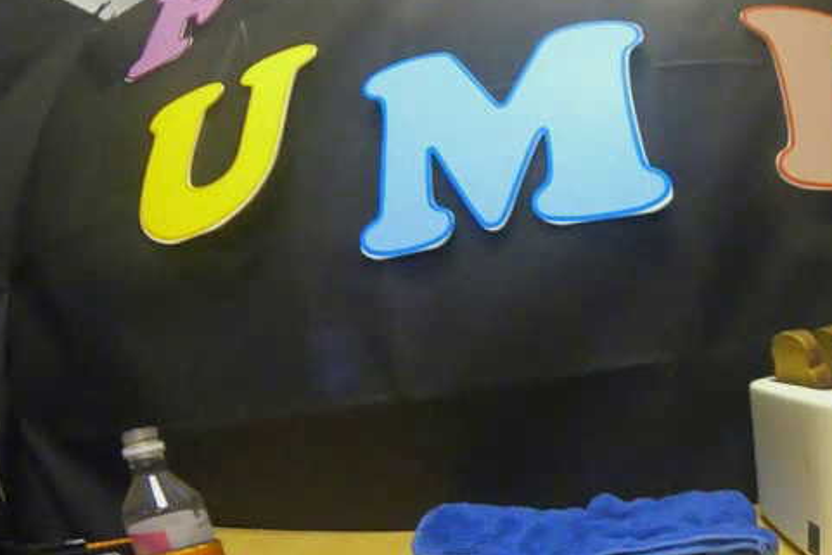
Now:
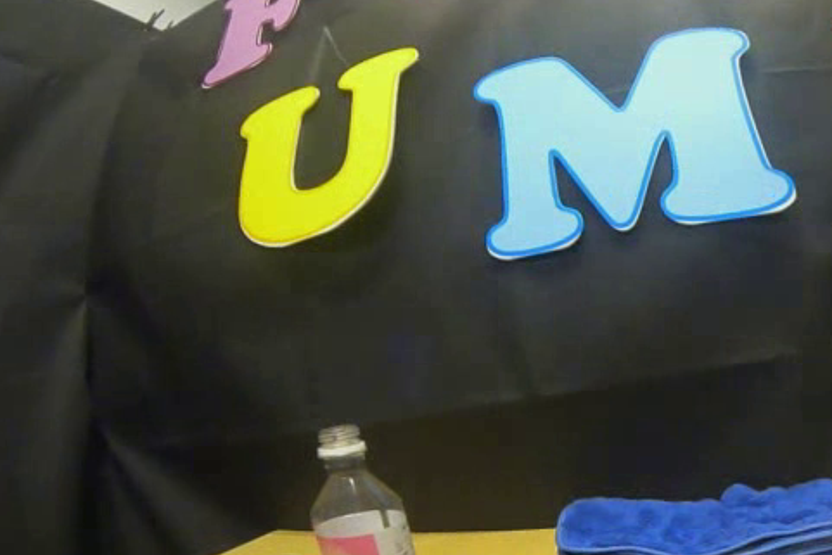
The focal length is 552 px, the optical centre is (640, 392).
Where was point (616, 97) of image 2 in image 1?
[499, 93]
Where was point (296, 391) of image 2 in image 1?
[182, 388]
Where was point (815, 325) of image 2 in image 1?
[689, 331]
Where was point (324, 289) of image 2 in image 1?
[211, 286]
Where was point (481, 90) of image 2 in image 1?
[370, 86]
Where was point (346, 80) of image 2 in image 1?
[249, 76]
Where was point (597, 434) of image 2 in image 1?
[463, 440]
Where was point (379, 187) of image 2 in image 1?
[264, 184]
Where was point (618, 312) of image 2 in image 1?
[485, 314]
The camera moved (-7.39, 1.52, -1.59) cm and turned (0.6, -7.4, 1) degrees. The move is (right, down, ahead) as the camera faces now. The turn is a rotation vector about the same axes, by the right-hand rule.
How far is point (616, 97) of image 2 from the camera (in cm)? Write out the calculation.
Match in image 1: (499, 93)
Lens distortion: too large to triangulate
Depth ≈ 62.9 cm
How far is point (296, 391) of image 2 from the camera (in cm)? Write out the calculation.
Match in image 1: (182, 388)
Lens distortion: too large to triangulate
Depth ≈ 68.4 cm
